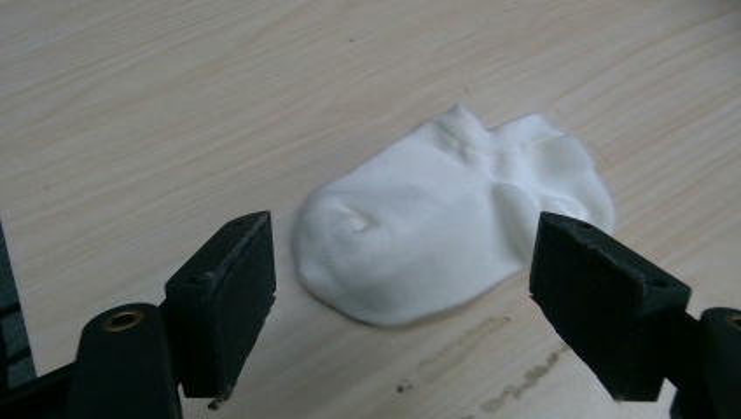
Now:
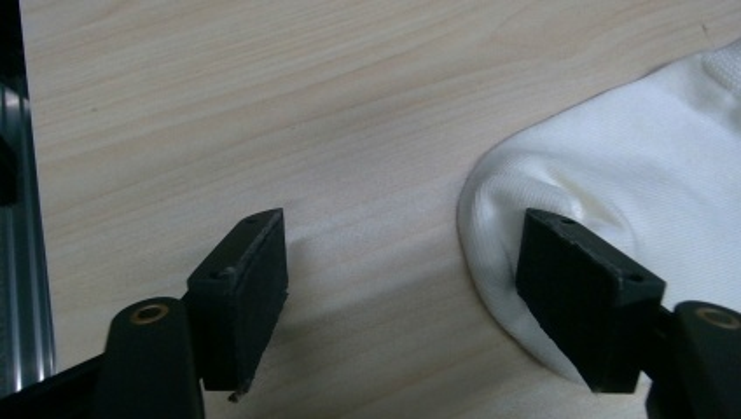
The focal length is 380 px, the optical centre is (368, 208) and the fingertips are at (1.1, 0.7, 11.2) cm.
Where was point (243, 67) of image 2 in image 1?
[156, 145]
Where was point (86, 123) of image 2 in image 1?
[40, 197]
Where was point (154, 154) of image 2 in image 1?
[95, 213]
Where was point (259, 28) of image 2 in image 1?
[166, 117]
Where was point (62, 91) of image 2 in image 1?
[19, 176]
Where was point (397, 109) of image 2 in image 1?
[266, 163]
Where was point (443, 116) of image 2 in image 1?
[297, 164]
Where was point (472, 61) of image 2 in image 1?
[317, 125]
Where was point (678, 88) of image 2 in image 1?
[431, 138]
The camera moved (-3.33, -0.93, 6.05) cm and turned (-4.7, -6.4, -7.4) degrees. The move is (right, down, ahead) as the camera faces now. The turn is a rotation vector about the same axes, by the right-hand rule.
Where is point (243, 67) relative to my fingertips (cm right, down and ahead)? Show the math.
Same point in image 1: (156, 145)
Lens distortion: small
Without the rotation = (156, 145) rotated by (4.7, 6.4, 7.4) degrees = (216, 93)
Disparity in x = 216 − 243 = -27 px
Pixels from centre = 216 − 368 = -152 px
Depth = (focal length × move right − pixels from centre × move ahead) / disparity = (380 × (-3.33) − (-152) × 6.05) / (-27) = (-1265.4 − (-919.6)) / (-27) = -345.8 / (-27) = 12.8 cm
Right of the camera = (x − centre x) × depth / focal length = (243 − 368) × 12.8 / 380 = -4.2 cm
Down from the camera = (y − centre y) × depth / focal length = (67 − 208) × 12.8 / 380 = -4.7 cm
Offset = (right, down, depth) − fingertips = (-4.2, -4.7, 12.8) − (1.1, 0.7, 11.2) = (-5.3, -5.4, 1.6) cm
Is that point where the fingertips would close? no
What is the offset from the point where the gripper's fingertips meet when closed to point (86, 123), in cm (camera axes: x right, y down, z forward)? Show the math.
Same point in image 1: (40, 197)
Lens distortion: small, but the point shifts too little to triangulate reliably
Depth ≈ 12.3 cm
Right of the camera ≈ -9.3 cm
Down from the camera ≈ -2.8 cm
Offset = (right, down, depth) − fingertips = (-9.3, -2.8, 12.3) − (1.1, 0.7, 11.2) = (-10.4, -3.5, 1.1) cm
Is that point where the fingertips would close? no
